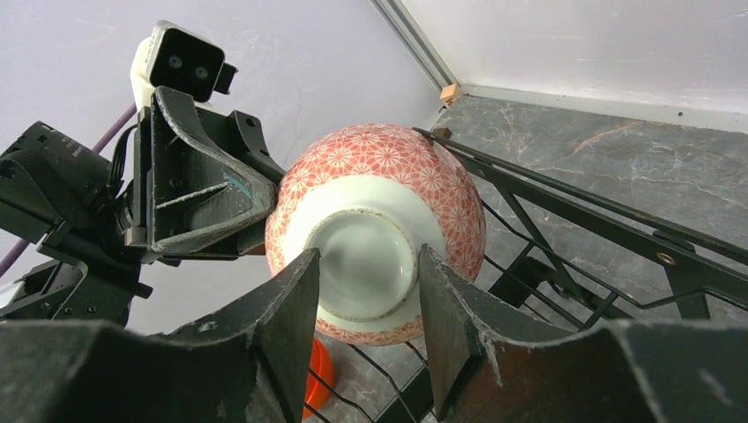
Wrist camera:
<question>how far is the pink bowl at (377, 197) away from the gripper tips
[a] 0.267 m
[b] 0.025 m
[c] 0.056 m
[d] 0.122 m</question>
<answer>b</answer>
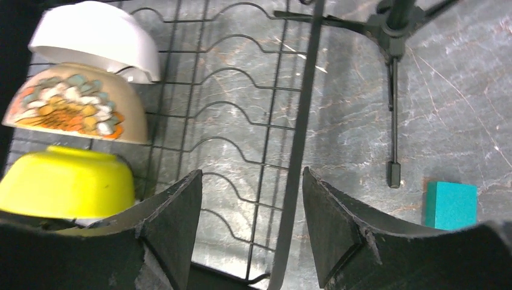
<question>how far is the beige bowl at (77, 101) away from the gripper tips
[a] 0.161 m
[b] 0.098 m
[c] 0.059 m</question>
<answer>a</answer>
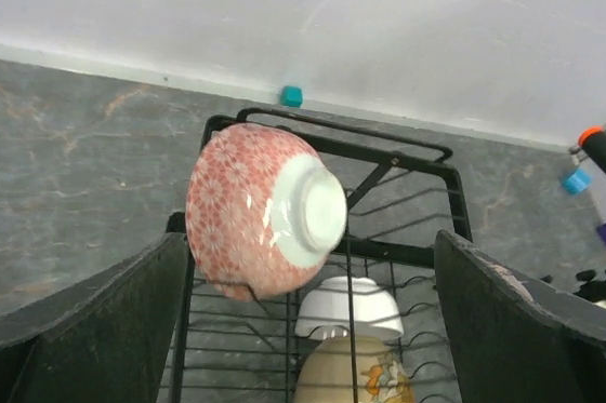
<question>how far is the pink bowl at (266, 207) away from the gripper tips
[a] 0.113 m
[b] 0.219 m</question>
<answer>a</answer>
